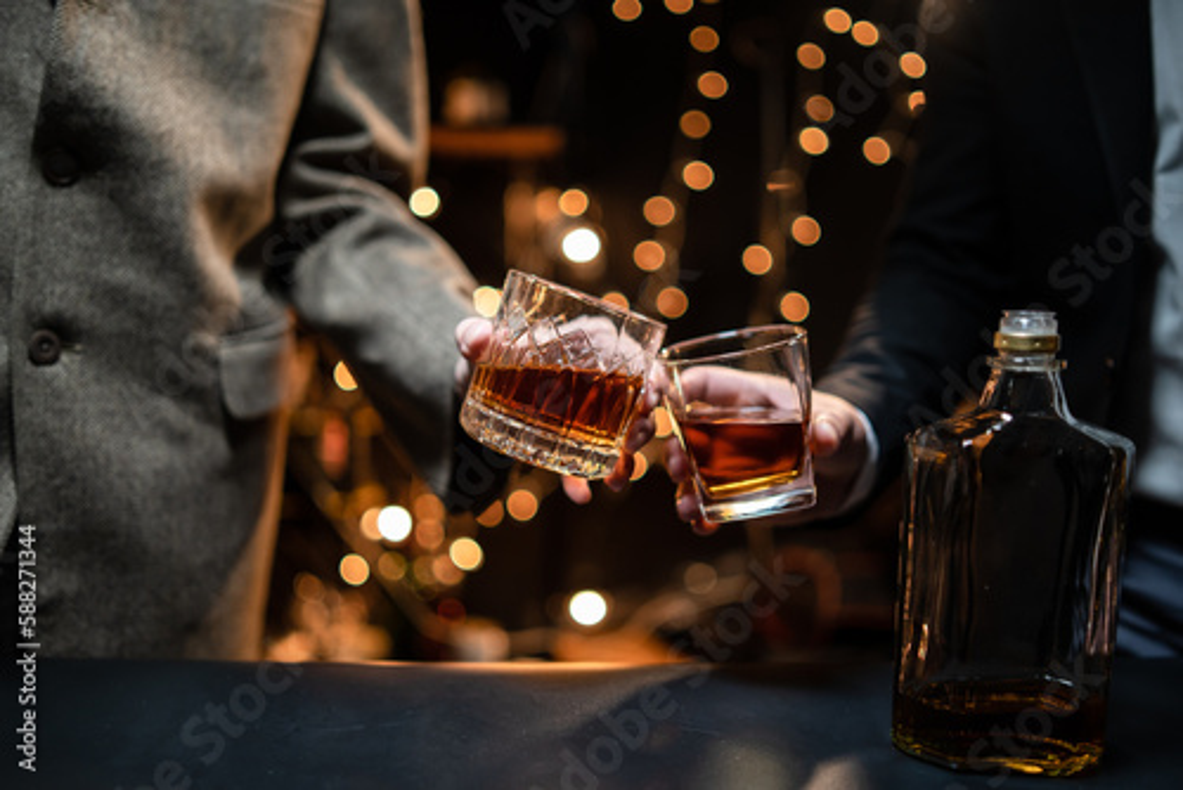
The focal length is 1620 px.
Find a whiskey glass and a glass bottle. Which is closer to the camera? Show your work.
Whiskey glass: pixel (559, 377), depth ≈ 88.7 cm
Glass bottle: pixel (1011, 571), depth ≈ 76.2 cm
Compare the depths: 76.2 < 88.7
Answer: glass bottle
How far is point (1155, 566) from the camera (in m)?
1.000
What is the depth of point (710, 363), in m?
0.865
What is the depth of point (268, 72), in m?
1.045
